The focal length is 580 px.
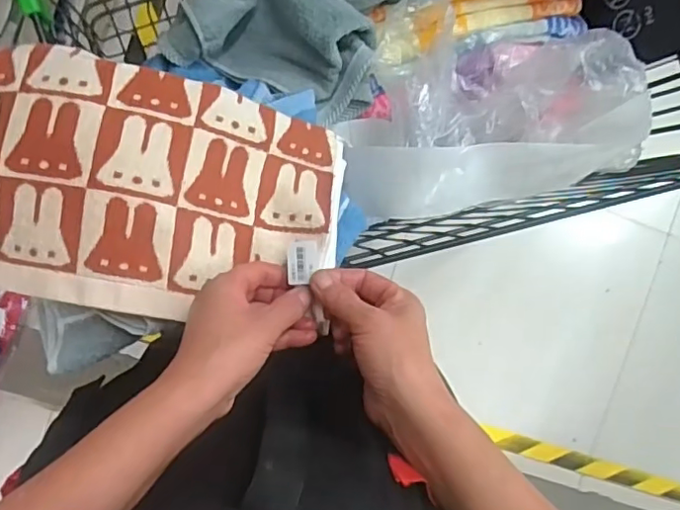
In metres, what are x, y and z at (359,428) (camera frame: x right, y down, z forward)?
(0.013, 0.117, 0.392)

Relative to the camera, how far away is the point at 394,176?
56.5 centimetres

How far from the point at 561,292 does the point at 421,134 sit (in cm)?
87.9

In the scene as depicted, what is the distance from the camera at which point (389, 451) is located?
1.247ft

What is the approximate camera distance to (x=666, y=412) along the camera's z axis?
1521 mm

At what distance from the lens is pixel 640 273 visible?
1328mm

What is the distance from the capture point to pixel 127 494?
306mm

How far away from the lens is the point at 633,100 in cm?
56.8

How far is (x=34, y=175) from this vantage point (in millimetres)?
405

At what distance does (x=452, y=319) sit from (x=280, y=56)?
795mm

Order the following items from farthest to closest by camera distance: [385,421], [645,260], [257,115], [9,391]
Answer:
[645,260], [9,391], [257,115], [385,421]

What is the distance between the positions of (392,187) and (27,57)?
1.091 ft

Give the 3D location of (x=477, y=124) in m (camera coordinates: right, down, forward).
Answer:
(0.139, -0.132, 0.593)

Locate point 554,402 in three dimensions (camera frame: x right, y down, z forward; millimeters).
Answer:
(489, 338, 1350)

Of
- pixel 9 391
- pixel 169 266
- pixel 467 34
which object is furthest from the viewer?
pixel 9 391

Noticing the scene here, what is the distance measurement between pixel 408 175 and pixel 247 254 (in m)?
0.186

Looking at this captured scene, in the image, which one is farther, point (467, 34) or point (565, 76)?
point (467, 34)

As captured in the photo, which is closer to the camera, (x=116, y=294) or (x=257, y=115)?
(x=116, y=294)

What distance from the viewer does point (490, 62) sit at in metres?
0.696

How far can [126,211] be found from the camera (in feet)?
1.356

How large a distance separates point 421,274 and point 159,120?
2.944ft

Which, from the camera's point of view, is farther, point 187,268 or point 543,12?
point 543,12

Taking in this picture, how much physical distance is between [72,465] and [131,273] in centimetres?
15.1
